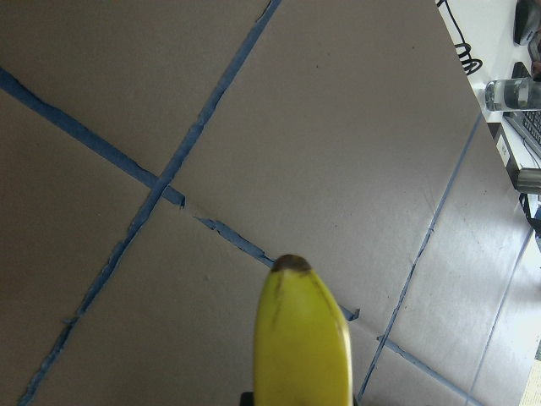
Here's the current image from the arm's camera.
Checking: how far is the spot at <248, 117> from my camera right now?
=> 34.0 centimetres from the camera.
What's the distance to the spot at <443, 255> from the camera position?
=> It's about 62.0 centimetres away.
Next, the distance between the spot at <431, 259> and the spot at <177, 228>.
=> Approximately 43.2 centimetres.
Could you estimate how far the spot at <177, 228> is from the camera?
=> 31.0 centimetres or so.
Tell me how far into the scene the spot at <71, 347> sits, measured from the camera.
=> Depth: 26.9 centimetres.
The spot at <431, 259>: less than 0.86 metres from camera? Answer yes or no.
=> yes
